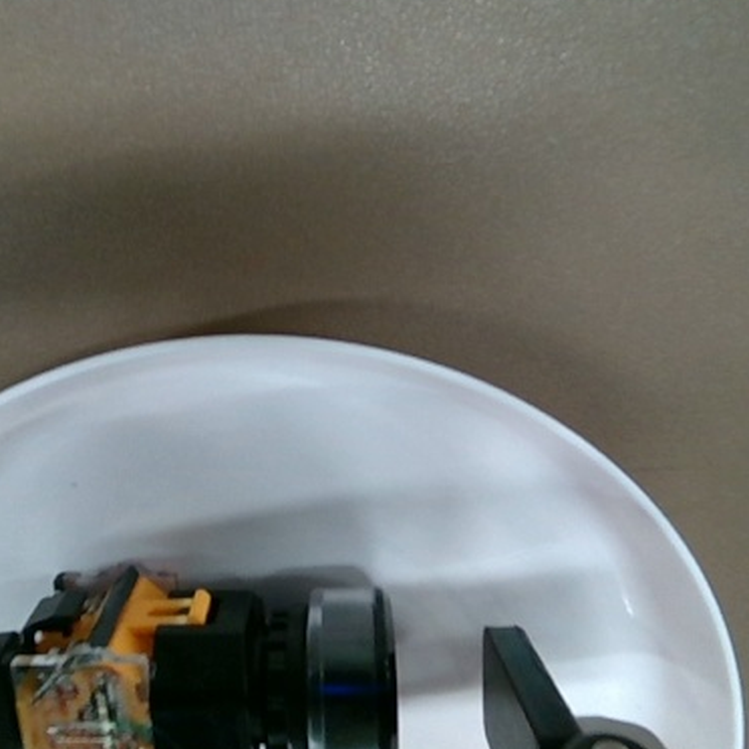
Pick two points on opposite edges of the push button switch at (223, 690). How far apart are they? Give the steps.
Physical span ≈ 6.6 cm
Edges: (15, 696), (396, 686)
Span in the image = sqrt((396 - 15)^2 + (696 - 686)^2) = 381 px
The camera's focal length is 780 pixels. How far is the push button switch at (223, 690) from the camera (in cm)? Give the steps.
Depth = focal length * physical span / span in the image = 780 * 6.6 / 381 = 13.5 cm
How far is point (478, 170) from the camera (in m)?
0.14
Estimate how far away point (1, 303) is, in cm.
14.4
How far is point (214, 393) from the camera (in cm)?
14.1
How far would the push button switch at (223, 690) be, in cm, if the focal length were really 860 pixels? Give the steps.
Depth = focal length * physical span / span in the image = 860 * 6.6 / 381 = 14.9 cm
